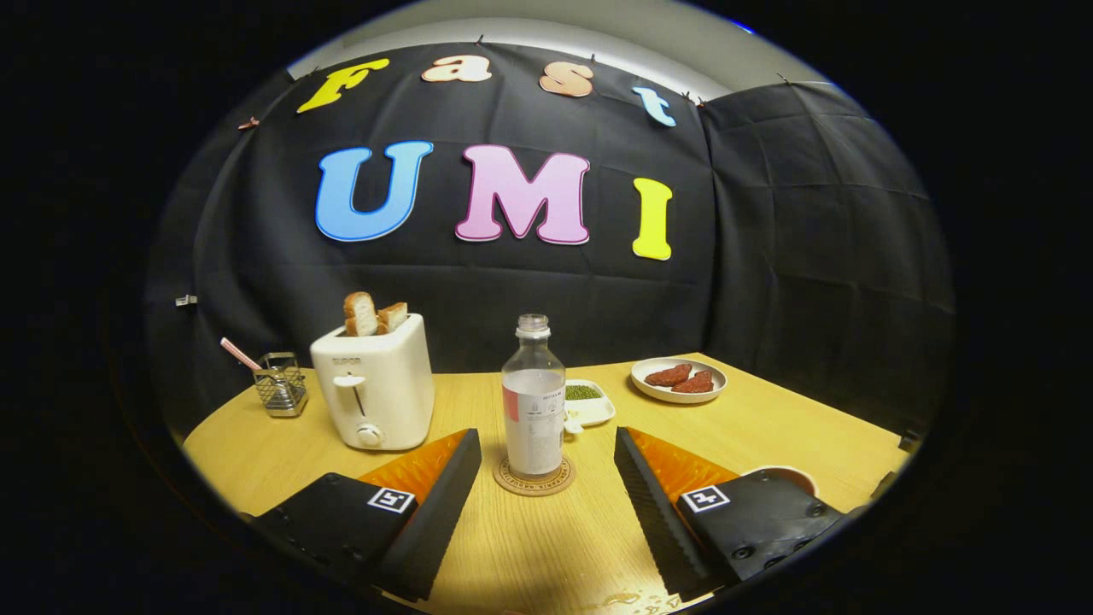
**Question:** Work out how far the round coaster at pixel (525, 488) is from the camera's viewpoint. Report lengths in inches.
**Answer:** 8.8in

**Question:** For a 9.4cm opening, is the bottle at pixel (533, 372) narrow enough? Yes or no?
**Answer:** Yes

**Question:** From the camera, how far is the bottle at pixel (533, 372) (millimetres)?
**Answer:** 213mm

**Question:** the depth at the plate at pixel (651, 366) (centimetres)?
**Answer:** 56.7cm

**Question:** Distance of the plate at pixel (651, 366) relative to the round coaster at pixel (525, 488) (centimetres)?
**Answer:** 42.3cm

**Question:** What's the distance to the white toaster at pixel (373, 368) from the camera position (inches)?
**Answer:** 9.1in

